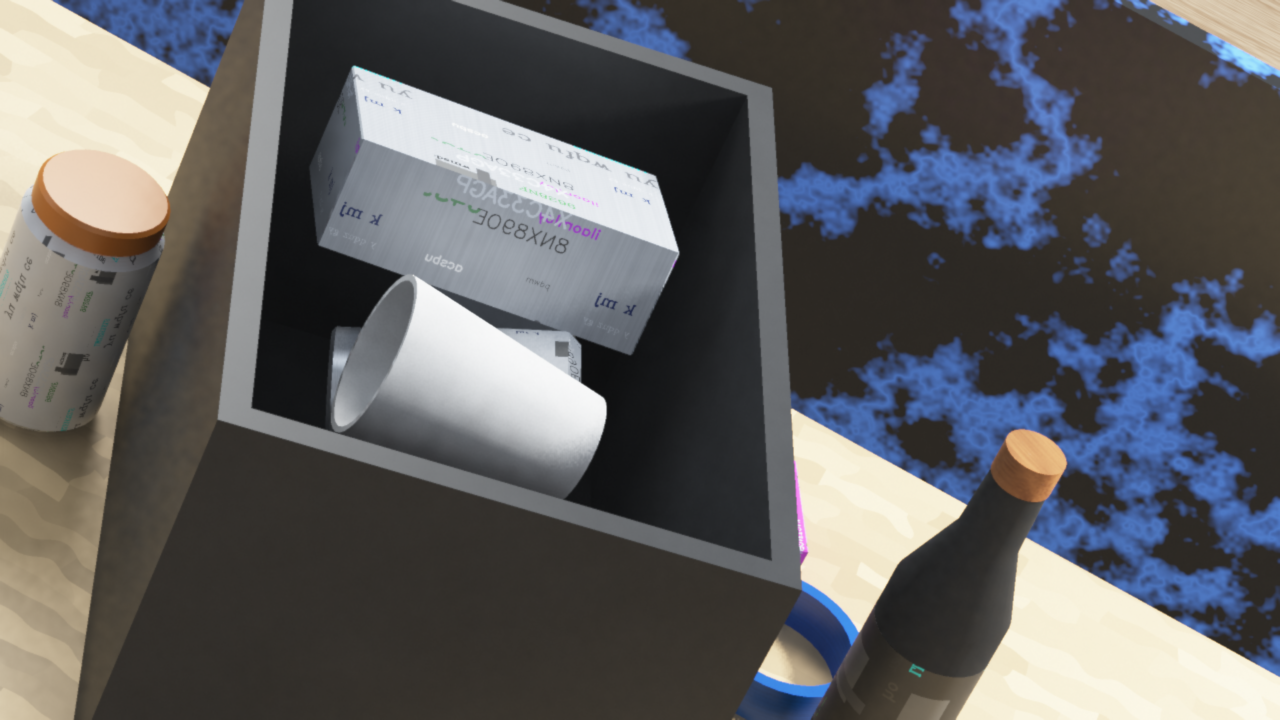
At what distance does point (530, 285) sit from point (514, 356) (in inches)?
3.51

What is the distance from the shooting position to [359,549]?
176.7 centimetres

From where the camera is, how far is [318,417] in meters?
2.11

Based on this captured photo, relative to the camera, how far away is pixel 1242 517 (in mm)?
2445

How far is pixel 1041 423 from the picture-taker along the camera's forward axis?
2.46 meters

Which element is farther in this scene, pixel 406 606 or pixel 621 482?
pixel 621 482

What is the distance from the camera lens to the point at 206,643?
70.79 inches

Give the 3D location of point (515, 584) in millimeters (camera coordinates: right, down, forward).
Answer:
(-53, 95, 1779)

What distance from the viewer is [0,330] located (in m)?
1.99

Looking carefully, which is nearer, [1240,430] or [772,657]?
[772,657]

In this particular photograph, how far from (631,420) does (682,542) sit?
331 millimetres

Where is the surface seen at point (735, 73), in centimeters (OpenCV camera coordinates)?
(5.5, -16.5, 241.4)

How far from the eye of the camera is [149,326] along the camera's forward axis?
203.4cm

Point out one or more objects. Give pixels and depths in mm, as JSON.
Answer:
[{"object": "jar", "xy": [74, 285], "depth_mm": 1961}, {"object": "cup", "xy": [464, 395], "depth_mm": 1846}]

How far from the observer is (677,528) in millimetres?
1956

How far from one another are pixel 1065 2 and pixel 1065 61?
36mm

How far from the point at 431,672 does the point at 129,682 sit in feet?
0.43

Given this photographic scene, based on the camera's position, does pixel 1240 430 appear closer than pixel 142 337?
No
